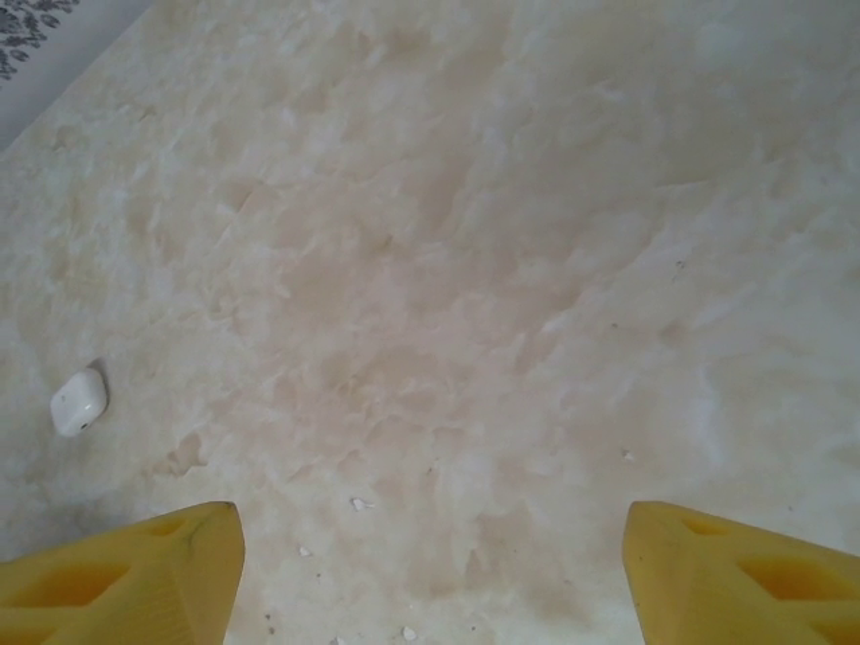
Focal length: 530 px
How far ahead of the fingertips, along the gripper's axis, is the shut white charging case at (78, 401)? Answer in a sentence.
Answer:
For the fingertips to be even with the shut white charging case at (78, 401), the arm must advance 297 millimetres.
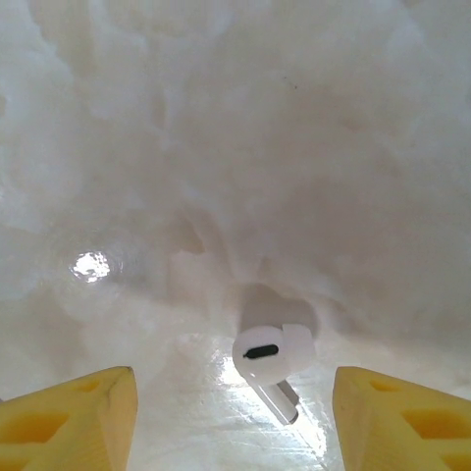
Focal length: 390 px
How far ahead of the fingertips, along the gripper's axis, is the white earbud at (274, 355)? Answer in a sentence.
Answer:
For the fingertips to be even with the white earbud at (274, 355), the arm must advance 10 millimetres.
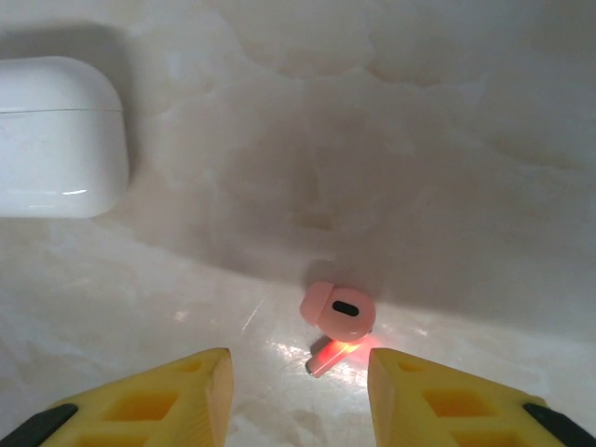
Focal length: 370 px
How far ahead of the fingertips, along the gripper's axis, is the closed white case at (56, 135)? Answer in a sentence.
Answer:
For the fingertips to be even with the closed white case at (56, 135), the arm must advance 28 millimetres.
